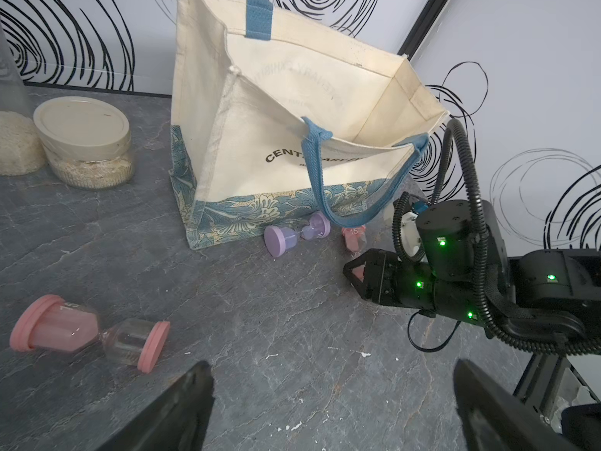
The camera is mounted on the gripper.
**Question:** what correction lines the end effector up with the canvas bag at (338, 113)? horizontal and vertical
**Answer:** 1 centimeter to the right and 4 centimeters up.

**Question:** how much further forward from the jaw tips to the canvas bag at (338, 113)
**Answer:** 41 centimeters.

